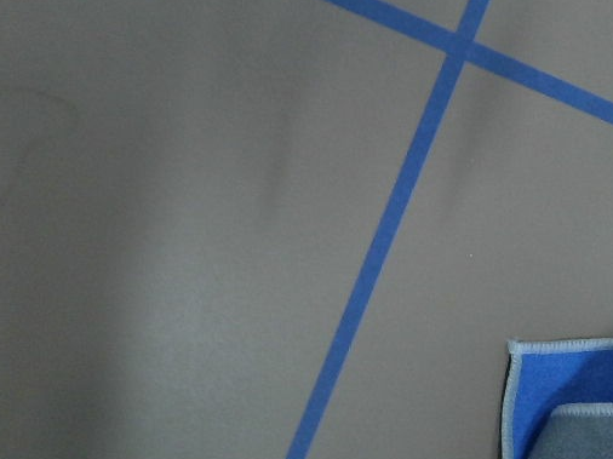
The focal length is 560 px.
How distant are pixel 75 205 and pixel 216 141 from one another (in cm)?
6.9

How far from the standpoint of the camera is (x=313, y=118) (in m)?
0.262

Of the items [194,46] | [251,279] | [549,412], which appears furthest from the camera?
[549,412]

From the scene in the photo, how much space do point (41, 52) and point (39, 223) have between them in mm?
75

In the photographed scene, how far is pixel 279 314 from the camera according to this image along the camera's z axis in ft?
0.917

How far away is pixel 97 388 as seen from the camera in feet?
0.909

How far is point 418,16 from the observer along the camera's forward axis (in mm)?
258

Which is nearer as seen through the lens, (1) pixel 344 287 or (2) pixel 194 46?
(2) pixel 194 46

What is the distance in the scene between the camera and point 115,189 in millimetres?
260

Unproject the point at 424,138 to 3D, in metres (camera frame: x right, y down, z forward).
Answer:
(0.058, -0.044, 0.270)

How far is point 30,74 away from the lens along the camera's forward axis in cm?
24.6

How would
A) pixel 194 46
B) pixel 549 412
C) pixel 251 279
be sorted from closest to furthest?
pixel 194 46 → pixel 251 279 → pixel 549 412

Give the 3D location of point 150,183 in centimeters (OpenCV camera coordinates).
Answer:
(-7.1, -2.1, 26.1)

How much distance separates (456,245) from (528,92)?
0.277 feet

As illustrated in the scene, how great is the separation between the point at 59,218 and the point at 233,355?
103 millimetres

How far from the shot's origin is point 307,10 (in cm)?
25.3

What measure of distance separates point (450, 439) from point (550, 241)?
12.0 cm

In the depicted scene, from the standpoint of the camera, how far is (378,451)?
30.0cm

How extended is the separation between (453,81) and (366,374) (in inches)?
6.08

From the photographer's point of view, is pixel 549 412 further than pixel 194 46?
Yes

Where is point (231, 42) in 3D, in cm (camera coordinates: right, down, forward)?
(-3.3, -8.4, 25.2)

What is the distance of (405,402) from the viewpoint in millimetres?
297
